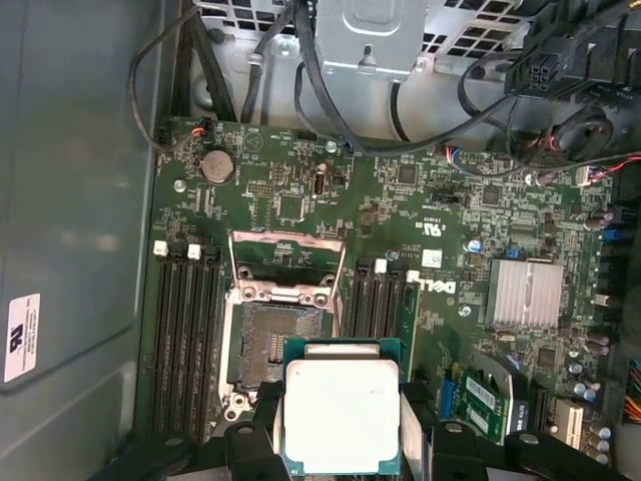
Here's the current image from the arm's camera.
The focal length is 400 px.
- What depth does the camera see the finned silver heatsink at pixel (x=527, y=294) at, in mm?
- 262 mm
- How far away does the green motherboard at pixel (x=441, y=201) sit from the point where this was shot, in mm?
- 262 mm
- Distance of the finned silver heatsink at pixel (x=527, y=294) relative to the green motherboard at pixel (x=441, y=201), in mm?
- 84 mm
- How much is the width of the finned silver heatsink at pixel (x=527, y=294), in mm?
- 47 mm
